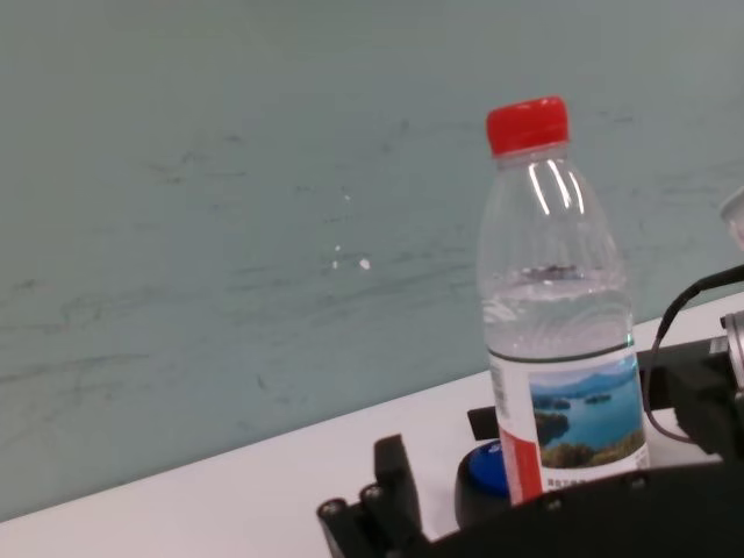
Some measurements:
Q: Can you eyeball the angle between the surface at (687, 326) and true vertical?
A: About 90 deg.
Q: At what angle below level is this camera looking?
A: About 12 deg.
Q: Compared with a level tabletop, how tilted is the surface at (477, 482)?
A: About 28 deg.
